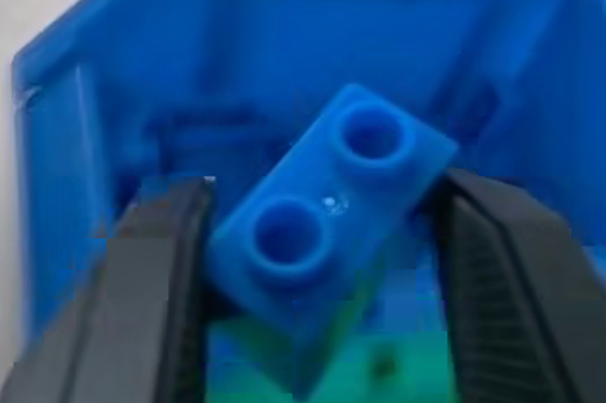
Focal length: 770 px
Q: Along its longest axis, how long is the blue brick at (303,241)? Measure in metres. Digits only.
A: 0.031
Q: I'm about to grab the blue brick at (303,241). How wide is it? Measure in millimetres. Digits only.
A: 16
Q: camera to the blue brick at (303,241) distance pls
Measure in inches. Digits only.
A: 3.5
